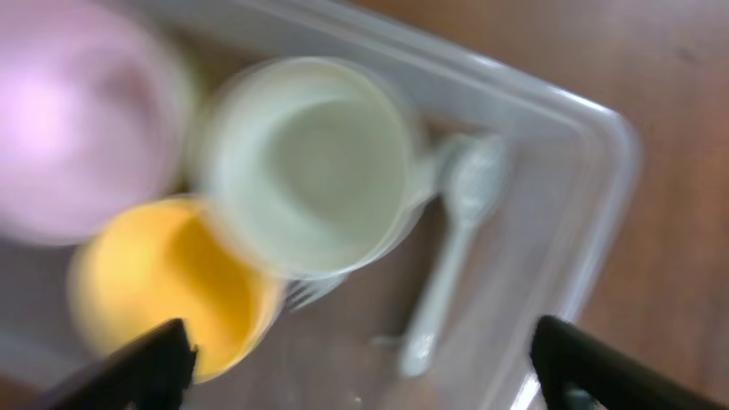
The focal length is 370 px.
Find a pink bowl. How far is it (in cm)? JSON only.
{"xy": [95, 101], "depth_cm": 19.7}
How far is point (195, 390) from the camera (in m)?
0.271
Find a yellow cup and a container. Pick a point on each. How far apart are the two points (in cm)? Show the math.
Yellow cup: pixel (155, 273), depth ≈ 16.4 cm
Container: pixel (320, 366), depth ≈ 26.2 cm
Offset in the image plane ≈ 10.4 cm
Depth offset = 26.2 - 16.4 = 9.8 cm
Straight-line distance = sqrt(offset in the image plane^2 + depth offset^2) = sqrt(10.4^2 + 9.8^2) = 14.3 cm
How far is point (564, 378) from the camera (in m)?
0.081
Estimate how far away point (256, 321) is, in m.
0.151
